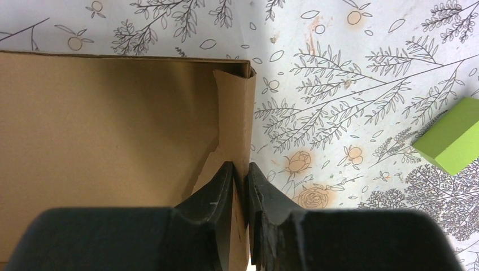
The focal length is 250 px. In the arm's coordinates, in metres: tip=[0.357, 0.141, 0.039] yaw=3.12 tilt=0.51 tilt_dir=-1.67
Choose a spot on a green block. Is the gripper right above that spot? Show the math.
Green block: at (446, 146)
Where the gripper would land: (238, 146)
Error right in the image ≈ 0.144 m
Error up in the image ≈ 0.004 m
Image right, in the arm's axes = (cos(yaw), sin(yaw)) = (cos(3.12), sin(3.12)) = (-1.000, 0.022)
Image up, in the arm's axes = (-sin(yaw), cos(yaw)) = (-0.022, -1.000)
Move = error right × image right + error up × image up = 0.144 × (-1.000, 0.022) + 0.004 × (-0.022, -1.000) = (-0.144, -0.001) m
Target = tip + move = (0.357, 0.141) + (-0.144, -0.001) = (0.213, 0.140) m
Distance to move = √((-0.144)² + (-0.001)²) = 0.144 m
Lined up (within 0.02 m)? 0.144 ≥ 0.02, so no
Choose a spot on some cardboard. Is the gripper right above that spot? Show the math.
Cardboard: at (117, 123)
Where the gripper would land: (238, 146)
Error right in the image ≈ -0.084 m
Error up in the image ≈ 0.020 m
Image right, in the arm's axes = (cos(yaw), sin(yaw)) = (cos(3.12), sin(3.12)) = (-1.000, 0.022)
Image up, in the arm's axes = (-sin(yaw), cos(yaw)) = (-0.022, -1.000)
Move = error right × image right + error up × image up = -0.084 × (-1.000, 0.022) + 0.020 × (-0.022, -1.000) = (0.084, -0.022) m
Target = tip + move = (0.357, 0.141) + (0.084, -0.022) = (0.441, 0.119) m
Distance to move = √(0.084² + (-0.022)²) = 0.087 m
Lined up (within 0.02 m)? 0.087 ≥ 0.02, so no
